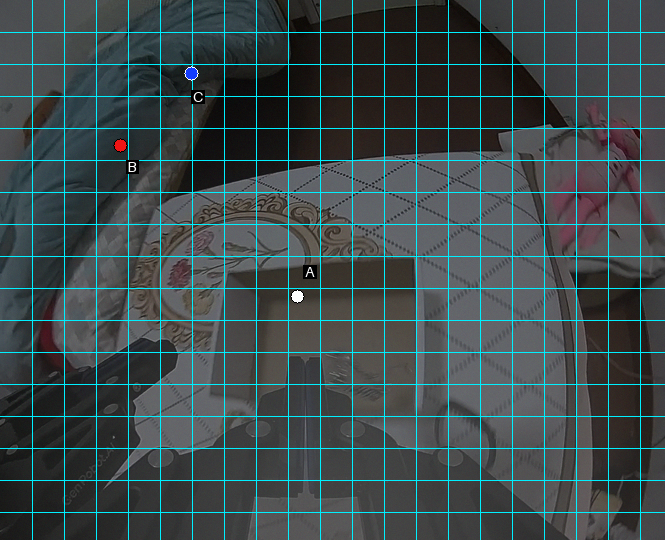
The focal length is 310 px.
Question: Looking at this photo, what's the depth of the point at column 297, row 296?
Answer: Approximately 32.6 cm.

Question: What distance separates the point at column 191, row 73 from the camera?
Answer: Approximately 58.9 cm.

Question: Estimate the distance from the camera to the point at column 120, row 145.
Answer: Approximately 44.8 cm.

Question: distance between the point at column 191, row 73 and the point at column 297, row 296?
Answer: Approximately 63.8 cm.

